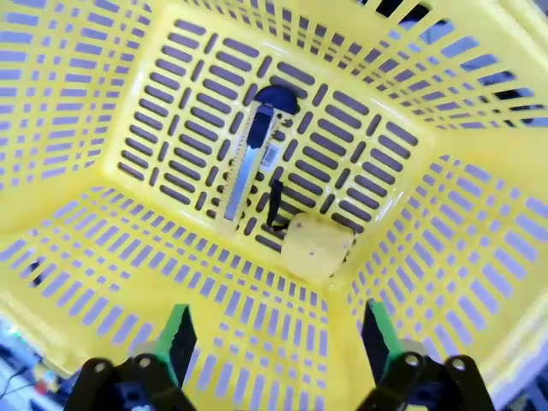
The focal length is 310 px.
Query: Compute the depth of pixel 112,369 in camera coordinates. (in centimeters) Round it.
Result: 8 cm.
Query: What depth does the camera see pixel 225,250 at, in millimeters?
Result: 294 mm.
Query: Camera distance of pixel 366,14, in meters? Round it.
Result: 0.12 m.
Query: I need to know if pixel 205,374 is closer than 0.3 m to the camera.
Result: Yes.
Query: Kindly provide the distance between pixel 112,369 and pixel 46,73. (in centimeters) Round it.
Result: 20 cm.
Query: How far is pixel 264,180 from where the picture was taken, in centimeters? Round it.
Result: 28 cm.
